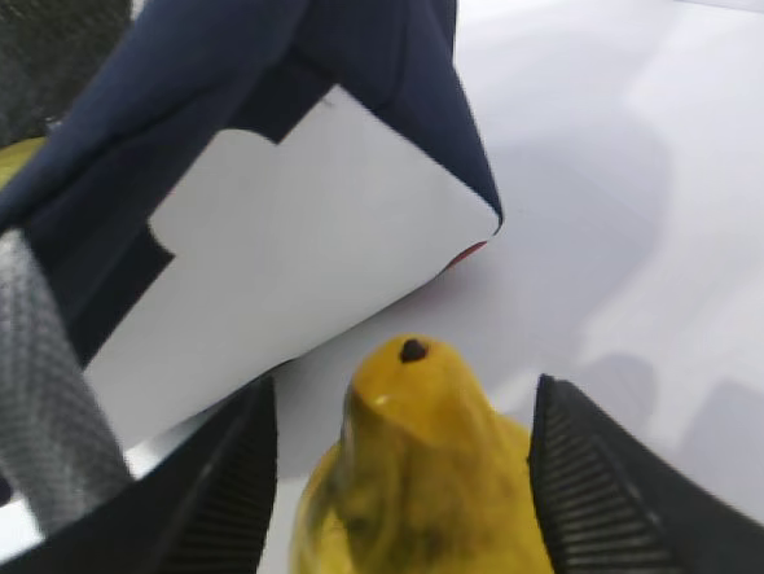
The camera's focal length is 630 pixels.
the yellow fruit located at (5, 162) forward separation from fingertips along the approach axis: 13.7 centimeters
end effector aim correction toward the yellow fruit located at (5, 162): 14.2 centimeters left and 1.7 centimeters up
